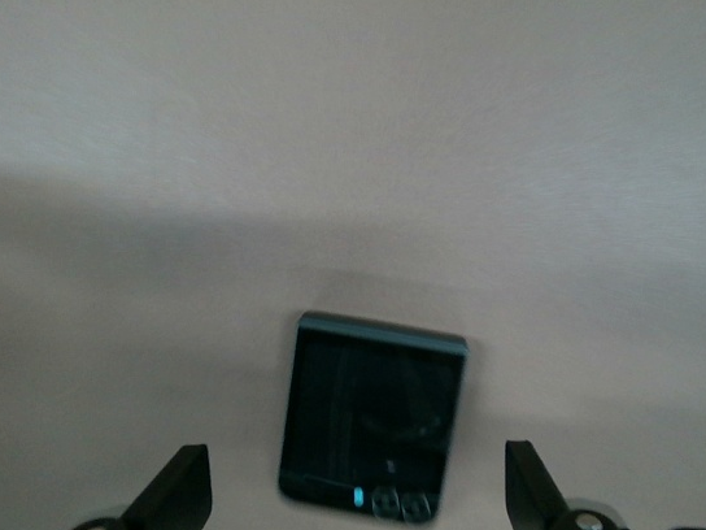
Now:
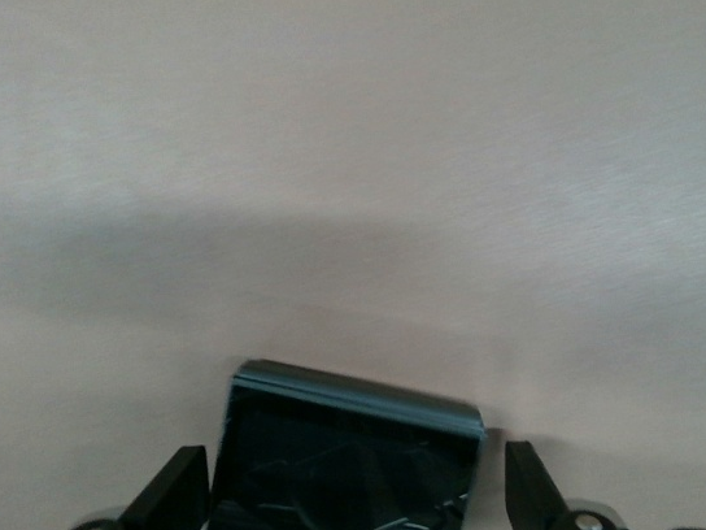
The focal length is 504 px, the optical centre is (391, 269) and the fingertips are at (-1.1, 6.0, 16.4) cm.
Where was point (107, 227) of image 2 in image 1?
[210, 223]
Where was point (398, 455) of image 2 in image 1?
[409, 369]
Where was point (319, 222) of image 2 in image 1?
[355, 216]
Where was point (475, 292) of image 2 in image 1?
[464, 260]
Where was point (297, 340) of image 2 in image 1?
[341, 297]
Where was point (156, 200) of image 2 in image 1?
[243, 203]
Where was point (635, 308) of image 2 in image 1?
[580, 268]
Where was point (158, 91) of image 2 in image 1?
[243, 127]
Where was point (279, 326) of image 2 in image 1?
[328, 287]
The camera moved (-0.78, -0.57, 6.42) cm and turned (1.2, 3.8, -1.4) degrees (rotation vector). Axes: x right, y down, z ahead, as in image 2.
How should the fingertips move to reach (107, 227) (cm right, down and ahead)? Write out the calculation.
In image 1: (210, 223)
Lens distortion: small
With the camera's turn undone = (210, 223) rotated by (-1.2, -3.8, 1.4) degrees = (173, 228)
Shift in x = 173 - 107 = 66 px
Pixels from centre = 173 - 391 = -218 px
Depth = (focal length · move right - pixels from centre · move ahead) / shift = (504 · (-0.78) - (-218) · 6.42) / 66 = (-393.12 - (-1399.56)) / 66 = 1006.44 / 66 = 15.2 cm
Right of the camera = (x - centre x) · depth / focal length = (107 - 391) · 15.2 / 504 = -8.6 cm
Down from the camera = (y - centre y) · depth / focal length = (227 - 269) · 15.2 / 504 = -1.3 cm
Offset = (right, down, depth) - fingertips = (-8.6, -1.3, 15.2) - (-1.1, 6.0, 16.4) = (-7.5, -7.3, -1.2) cm
Between the fingers? no
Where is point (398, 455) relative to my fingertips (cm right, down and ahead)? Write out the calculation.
In image 1: (409, 369)
Lens distortion: small
With the camera's turn undone = (409, 369) rotated by (-1.2, -3.8, 1.4) degrees = (373, 380)
Shift in y = 380 - 455 = -75 px
Pixels from centre = 380 - 269 = 111 px
Depth = (focal length · move down - pixels from centre · move ahead) / shift = (504 · (-0.57) - 111 · 6.42) / (-75) = (-287.28 - 712.62) / (-75) = -999.9 / (-75) = 13.3 cm
Right of the camera = (x - centre x) · depth / focal length = (398 - 391) · 13.3 / 504 = 0.2 cm
Down from the camera = (y - centre y) · depth / focal length = (455 - 269) · 13.3 / 504 = 4.9 cm
Offset = (right, down, depth) - fingertips = (0.2, 4.9, 13.3) - (-1.1, 6.0, 16.4) = (1.3, -1.1, -3.1) cm
Between the fingers? maybe
